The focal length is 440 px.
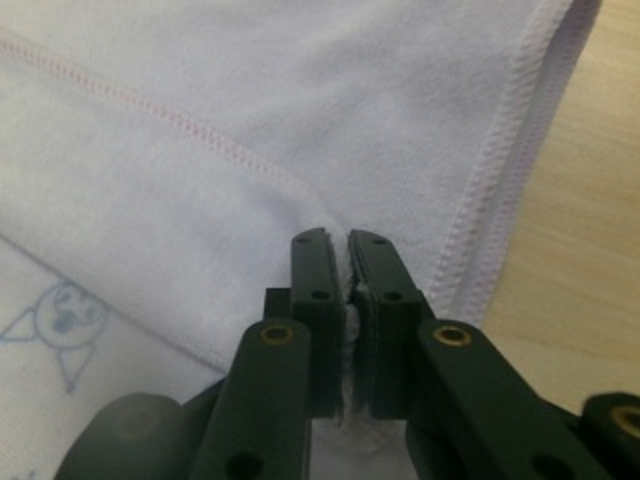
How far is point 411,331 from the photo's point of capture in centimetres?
7.7

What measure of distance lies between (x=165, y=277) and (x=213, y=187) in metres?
0.031

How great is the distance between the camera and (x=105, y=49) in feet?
0.527

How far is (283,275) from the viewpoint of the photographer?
0.341 ft

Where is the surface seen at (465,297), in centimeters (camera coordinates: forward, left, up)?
(9.7, -3.2, -1.3)

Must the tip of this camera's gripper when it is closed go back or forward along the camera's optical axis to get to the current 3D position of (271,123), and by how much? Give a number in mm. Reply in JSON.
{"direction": "forward", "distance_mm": 22}

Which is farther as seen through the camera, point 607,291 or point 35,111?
point 35,111

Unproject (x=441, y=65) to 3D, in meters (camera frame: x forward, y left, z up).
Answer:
(0.130, -0.036, 0.052)

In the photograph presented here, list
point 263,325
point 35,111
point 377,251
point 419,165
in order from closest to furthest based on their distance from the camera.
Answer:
point 263,325, point 377,251, point 419,165, point 35,111

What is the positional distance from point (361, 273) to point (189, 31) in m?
0.128

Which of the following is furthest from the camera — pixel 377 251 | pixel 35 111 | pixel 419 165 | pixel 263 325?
pixel 35 111

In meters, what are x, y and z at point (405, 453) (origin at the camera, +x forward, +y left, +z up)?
(0.085, -0.016, -0.042)

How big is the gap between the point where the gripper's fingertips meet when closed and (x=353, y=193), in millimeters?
22

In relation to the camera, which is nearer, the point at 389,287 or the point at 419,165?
the point at 389,287

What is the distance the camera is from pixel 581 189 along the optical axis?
0.437 ft

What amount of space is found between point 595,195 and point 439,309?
7.2 centimetres

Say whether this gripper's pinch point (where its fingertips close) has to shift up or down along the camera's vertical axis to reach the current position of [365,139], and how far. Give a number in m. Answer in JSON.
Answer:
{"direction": "up", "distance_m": 0.037}

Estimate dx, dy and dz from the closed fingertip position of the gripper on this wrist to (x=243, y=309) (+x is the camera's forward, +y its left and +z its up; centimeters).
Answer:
(-1.3, 2.1, -0.7)

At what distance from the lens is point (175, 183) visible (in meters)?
0.122

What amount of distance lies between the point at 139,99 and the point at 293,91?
0.177ft

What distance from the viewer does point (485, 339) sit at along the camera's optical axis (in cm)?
7.1

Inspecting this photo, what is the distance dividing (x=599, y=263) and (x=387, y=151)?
0.066 metres

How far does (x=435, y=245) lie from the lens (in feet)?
0.333

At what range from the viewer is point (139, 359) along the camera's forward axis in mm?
95

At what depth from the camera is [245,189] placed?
4.72 inches

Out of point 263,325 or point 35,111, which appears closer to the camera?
point 263,325
